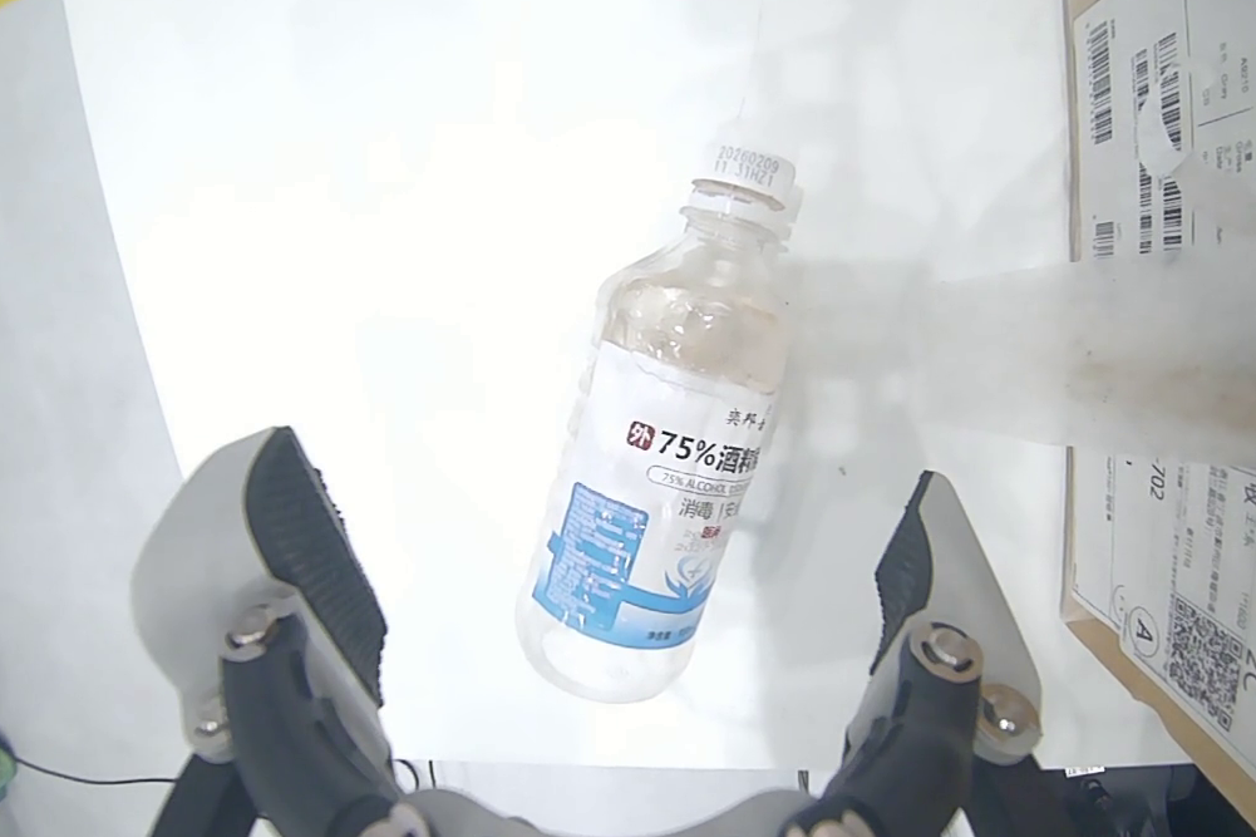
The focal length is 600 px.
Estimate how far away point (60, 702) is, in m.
1.236
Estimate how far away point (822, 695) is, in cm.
25.6
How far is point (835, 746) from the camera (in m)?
0.261
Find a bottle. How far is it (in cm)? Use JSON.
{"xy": [671, 422], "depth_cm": 17.0}
